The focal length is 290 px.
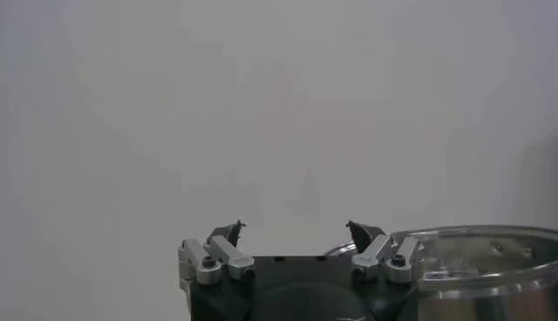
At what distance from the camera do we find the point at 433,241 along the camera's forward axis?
482mm

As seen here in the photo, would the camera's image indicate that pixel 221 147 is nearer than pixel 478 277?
No

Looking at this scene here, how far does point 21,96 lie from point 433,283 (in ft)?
2.41

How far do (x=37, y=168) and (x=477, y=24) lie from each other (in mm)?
1074

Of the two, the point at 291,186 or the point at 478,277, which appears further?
the point at 291,186

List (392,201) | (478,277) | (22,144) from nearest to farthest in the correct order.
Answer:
1. (478,277)
2. (22,144)
3. (392,201)

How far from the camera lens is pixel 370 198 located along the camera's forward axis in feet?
2.21

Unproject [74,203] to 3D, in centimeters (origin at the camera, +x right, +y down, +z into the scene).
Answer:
(-40.2, 8.2, 55.4)

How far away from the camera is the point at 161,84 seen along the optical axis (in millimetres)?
595

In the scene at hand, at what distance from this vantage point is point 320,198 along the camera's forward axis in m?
0.65

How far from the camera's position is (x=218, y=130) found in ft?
2.02

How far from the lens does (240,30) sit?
63.1cm

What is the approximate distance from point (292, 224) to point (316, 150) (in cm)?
17.4

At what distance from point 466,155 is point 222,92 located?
0.63 meters

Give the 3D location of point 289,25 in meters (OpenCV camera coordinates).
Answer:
(0.020, -0.310, 0.653)

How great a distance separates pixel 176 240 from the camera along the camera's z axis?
23.14 inches

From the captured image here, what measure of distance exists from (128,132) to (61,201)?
0.598 feet

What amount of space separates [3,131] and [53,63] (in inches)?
6.22

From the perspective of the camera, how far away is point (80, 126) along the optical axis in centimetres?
56.2

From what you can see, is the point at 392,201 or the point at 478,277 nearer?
the point at 478,277

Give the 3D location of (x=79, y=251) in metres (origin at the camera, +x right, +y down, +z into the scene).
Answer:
(-0.391, 0.175, 0.553)

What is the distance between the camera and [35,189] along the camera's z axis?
542 millimetres

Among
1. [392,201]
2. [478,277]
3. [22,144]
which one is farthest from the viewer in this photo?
[392,201]
